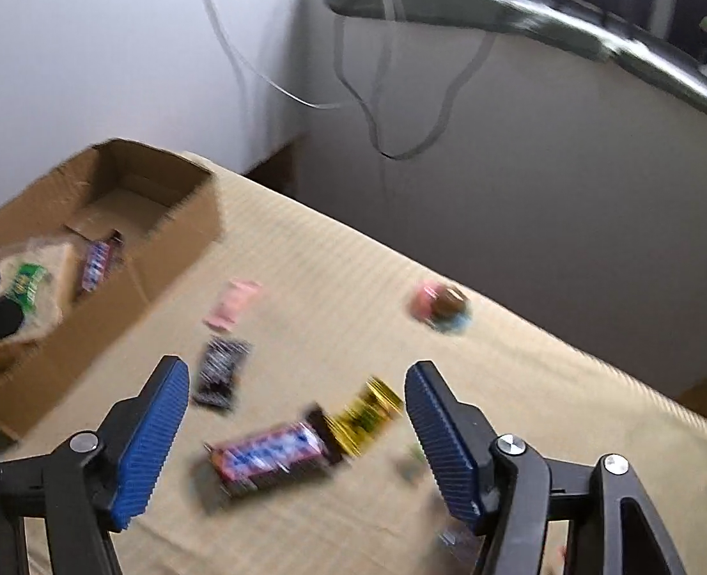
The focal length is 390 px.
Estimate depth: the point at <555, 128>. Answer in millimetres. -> about 463 millimetres
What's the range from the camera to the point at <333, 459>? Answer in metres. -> about 0.207 metres
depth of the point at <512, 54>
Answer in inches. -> about 16.8 inches
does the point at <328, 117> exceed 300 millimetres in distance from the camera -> yes
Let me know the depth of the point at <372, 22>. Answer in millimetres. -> about 486 millimetres
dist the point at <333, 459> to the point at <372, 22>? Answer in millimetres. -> about 559 millimetres
